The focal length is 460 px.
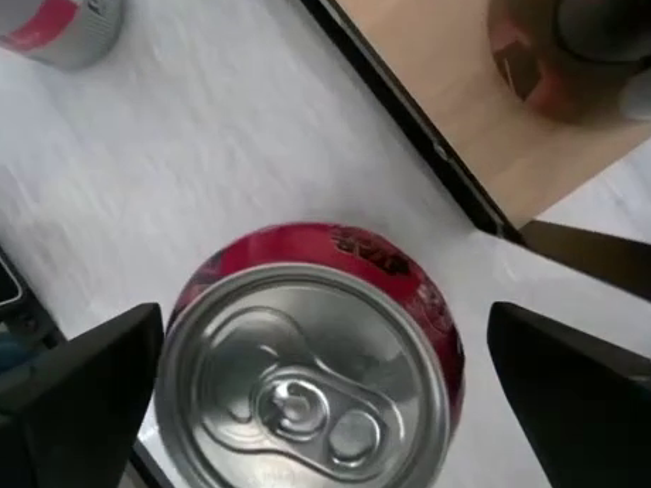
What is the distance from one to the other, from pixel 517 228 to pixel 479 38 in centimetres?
6.1

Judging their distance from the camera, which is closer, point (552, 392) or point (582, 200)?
point (552, 392)

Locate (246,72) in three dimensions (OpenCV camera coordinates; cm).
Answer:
(-3.5, -7.5, 19.9)

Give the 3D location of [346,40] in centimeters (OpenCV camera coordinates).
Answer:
(0.8, -8.5, 19.3)

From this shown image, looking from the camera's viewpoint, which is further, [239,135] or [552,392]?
[239,135]

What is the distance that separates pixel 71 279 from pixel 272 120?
0.129 m

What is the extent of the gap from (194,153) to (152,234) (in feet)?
0.144

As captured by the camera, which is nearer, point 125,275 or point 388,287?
point 388,287

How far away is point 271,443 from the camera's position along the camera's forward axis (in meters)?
0.085

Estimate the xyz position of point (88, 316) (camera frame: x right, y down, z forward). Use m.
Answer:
(-0.120, 0.037, 0.222)

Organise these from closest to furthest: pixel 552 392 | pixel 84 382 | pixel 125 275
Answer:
pixel 84 382 → pixel 552 392 → pixel 125 275

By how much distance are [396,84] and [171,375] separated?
116 millimetres

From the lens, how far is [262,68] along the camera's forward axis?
199 millimetres

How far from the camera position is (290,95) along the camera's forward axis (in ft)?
0.652

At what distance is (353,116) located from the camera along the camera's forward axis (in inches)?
7.77

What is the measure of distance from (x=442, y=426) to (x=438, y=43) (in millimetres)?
119

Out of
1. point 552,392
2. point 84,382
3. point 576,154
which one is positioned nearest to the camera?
point 84,382

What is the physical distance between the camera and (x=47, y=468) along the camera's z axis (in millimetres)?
58

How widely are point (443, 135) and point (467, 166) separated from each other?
0.042ft

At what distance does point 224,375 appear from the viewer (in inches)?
3.34

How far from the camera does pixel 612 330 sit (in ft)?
0.653

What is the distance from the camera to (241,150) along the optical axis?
0.204m

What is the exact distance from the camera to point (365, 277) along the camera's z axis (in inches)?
3.21
